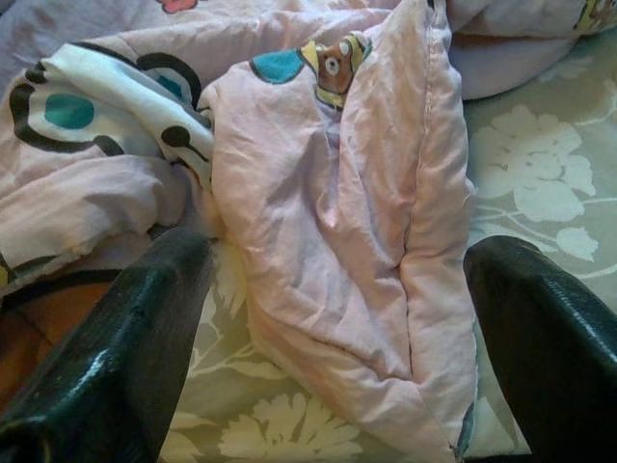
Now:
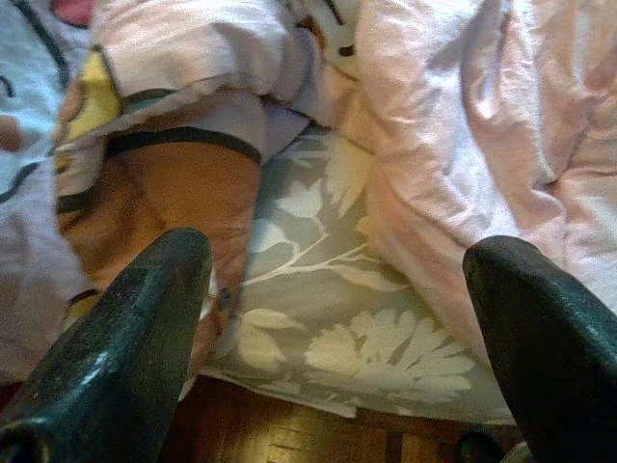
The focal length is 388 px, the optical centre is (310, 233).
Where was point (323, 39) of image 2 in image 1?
[195, 172]
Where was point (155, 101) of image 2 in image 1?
[41, 266]
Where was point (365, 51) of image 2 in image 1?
[220, 194]
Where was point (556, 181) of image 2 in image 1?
[398, 266]
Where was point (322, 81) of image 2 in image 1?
[201, 204]
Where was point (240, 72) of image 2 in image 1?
[119, 223]
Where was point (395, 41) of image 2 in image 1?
[240, 186]
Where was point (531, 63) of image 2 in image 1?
[358, 179]
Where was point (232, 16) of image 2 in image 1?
[103, 186]
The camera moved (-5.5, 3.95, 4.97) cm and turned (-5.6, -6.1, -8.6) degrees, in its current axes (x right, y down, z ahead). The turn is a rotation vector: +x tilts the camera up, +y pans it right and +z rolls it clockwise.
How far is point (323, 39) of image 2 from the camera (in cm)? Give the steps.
In image 1: (195, 172)
Lens distortion: small
With the camera's turn undone = (195, 172) rotated by (5.6, 6.1, 8.6) degrees = (250, 121)
Shift in y = 121 − 39 = 82 px
Pixels from centre = 121 − 233 = -112 px
Depth = (focal length × move down − pixels from centre × move ahead) ÷ shift = (388 × 3.95 − (-112) × 4.97) ÷ 82 = (1532.6 − (-556.64)) ÷ 82 = 2089.24 ÷ 82 = 25.5 cm
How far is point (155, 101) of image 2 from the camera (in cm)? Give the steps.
In image 1: (41, 266)
Lens distortion: small
With the camera's turn undone = (41, 266) rotated by (5.6, 6.1, 8.6) degrees = (99, 192)
Shift in y = 192 − 101 = 91 px
Pixels from centre = 192 − 233 = -41 px
Depth = (focal length × move down − pixels from centre × move ahead) ÷ shift = (388 × 3.95 − (-41) × 4.97) ÷ 91 = (1532.6 − (-203.77)) ÷ 91 = 1736.37 ÷ 91 = 19.1 cm
